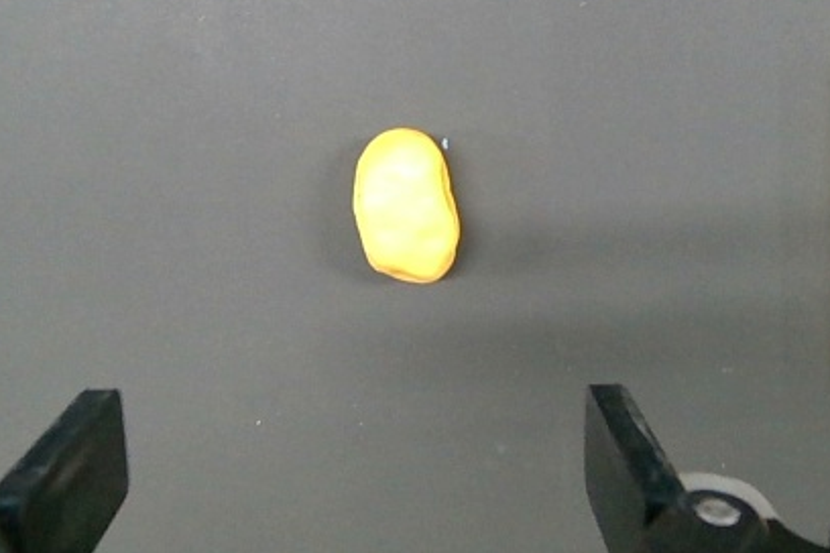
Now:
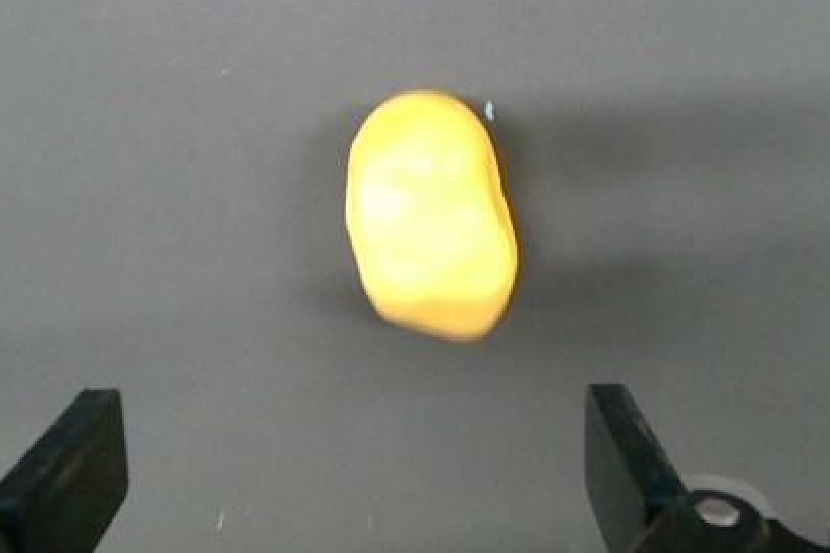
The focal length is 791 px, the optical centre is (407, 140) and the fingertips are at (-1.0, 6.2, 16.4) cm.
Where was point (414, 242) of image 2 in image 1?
[396, 217]
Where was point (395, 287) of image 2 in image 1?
[384, 247]
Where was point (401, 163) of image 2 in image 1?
[389, 170]
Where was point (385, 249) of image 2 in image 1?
[378, 223]
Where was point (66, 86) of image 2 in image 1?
[175, 122]
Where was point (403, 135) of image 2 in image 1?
[391, 153]
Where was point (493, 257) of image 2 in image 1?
[443, 227]
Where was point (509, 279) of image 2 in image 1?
[454, 241]
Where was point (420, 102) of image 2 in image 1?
[401, 133]
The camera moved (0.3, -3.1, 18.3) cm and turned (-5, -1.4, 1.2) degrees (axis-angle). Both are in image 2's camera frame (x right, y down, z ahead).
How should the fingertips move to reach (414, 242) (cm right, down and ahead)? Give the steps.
Same point in image 1: (396, 217)
Lens distortion: small
With the camera's turn undone = (396, 217) rotated by (5, 1.4, -1.2) degrees = (416, 148)
Shift in y = 148 - 242 = -94 px
Pixels from centre = 148 - 140 = 8 px
Depth = (focal length * move down - pixels from centre * move ahead) / shift = (791 * (-3.1) - 8 * 18.3) / (-94) = (-2452.1 - 146.4) / (-94) = -2598.5 / (-94) = 27.6 cm
Right of the camera = (x - centre x) * depth / focal length = (414 - 407) * 27.6 / 791 = 0.2 cm
Down from the camera = (y - centre y) * depth / focal length = (242 - 140) * 27.6 / 791 = 3.6 cm
Offset = (right, down, depth) - fingertips = (0.2, 3.6, 27.6) - (-1.0, 6.2, 16.4) = (1.2, -2.6, 11.2) cm
If I closed now, would that point be between the fingertips? no
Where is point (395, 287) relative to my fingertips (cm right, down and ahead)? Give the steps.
Same point in image 1: (384, 247)
Lens distortion: small
With the camera's turn undone = (384, 247) rotated by (5, 1.4, -1.2) degrees = (405, 178)
Shift in y = 178 - 287 = -109 px
Pixels from centre = 178 - 140 = 38 px
Depth = (focal length * move down - pixels from centre * move ahead) / shift = (791 * (-3.1) - 38 * 18.3) / (-109) = (-2452.1 - 695.4) / (-109) = -3147.5 / (-109) = 28.9 cm
Right of the camera = (x - centre x) * depth / focal length = (395 - 407) * 28.9 / 791 = -0.4 cm
Down from the camera = (y - centre y) * depth / focal length = (287 - 140) * 28.9 / 791 = 5.4 cm
Offset = (right, down, depth) - fingertips = (-0.4, 5.4, 28.9) - (-1.0, 6.2, 16.4) = (0.6, -0.8, 12.5) cm
If I closed now, would that point be between the fingertips? no
